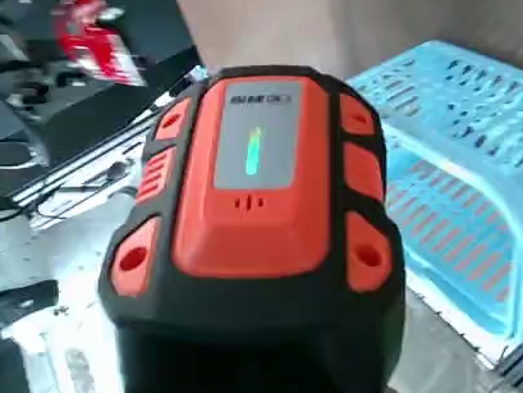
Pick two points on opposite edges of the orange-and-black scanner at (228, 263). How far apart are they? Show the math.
Actual size ≈ 6.5 cm
Edges: (100, 285), (399, 236)
Size in pixels = sqrt((399 - 100)^2 + (285 - 236)^2) = 303 px
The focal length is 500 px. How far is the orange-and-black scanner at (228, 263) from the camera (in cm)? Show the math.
Distance = focal length * actual size / size in pixels = 500 * 6.5 / 303 = 10.7 cm
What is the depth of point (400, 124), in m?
0.437
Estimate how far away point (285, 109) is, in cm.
13.9
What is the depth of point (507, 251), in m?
0.550
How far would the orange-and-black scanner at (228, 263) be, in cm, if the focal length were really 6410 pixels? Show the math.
Distance = focal length * actual size / size in pixels = 6410 * 6.5 / 303 = 137.5 cm
